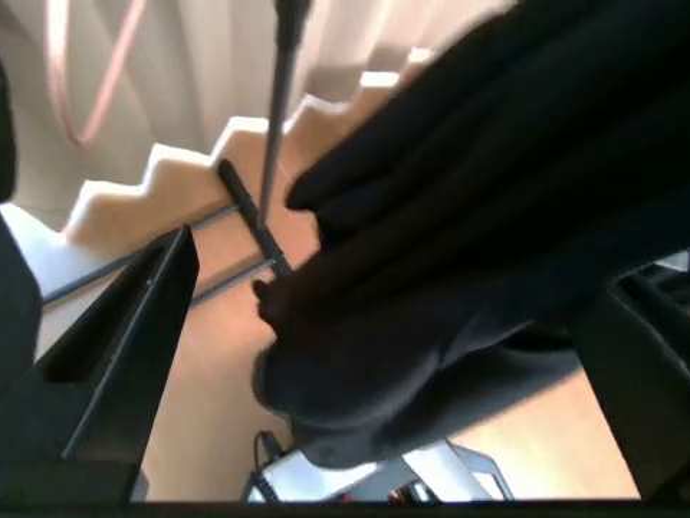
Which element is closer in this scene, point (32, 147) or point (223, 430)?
point (32, 147)

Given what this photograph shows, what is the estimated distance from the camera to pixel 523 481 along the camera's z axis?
46.71 inches

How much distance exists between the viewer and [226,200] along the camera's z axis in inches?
47.54

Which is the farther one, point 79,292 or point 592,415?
point 592,415

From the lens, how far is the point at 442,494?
2.893 feet

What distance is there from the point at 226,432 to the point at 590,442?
94.5cm

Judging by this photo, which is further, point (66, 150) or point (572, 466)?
point (572, 466)

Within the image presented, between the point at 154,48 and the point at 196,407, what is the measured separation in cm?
75.9

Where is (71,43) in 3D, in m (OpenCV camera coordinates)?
(-0.402, -0.316, 0.680)

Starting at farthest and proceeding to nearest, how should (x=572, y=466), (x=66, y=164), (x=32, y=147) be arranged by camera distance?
(x=572, y=466) → (x=66, y=164) → (x=32, y=147)

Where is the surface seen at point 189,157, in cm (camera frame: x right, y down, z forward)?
(-40.1, -26.1, 120.2)

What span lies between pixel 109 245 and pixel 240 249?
309mm

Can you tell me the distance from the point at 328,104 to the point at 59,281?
32.22 inches

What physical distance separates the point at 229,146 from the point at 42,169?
1.523 ft

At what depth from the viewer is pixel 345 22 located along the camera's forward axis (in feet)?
3.29

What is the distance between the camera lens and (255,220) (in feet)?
3.87

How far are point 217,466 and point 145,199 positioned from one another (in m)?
0.66

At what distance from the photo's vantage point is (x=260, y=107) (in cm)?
118.2

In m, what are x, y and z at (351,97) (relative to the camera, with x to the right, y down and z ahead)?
(0.017, -0.446, 1.298)

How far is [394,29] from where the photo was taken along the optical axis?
3.739 ft

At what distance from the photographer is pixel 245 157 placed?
124.9cm

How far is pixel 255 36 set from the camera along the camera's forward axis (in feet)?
3.03

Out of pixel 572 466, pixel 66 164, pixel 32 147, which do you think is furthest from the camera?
pixel 572 466
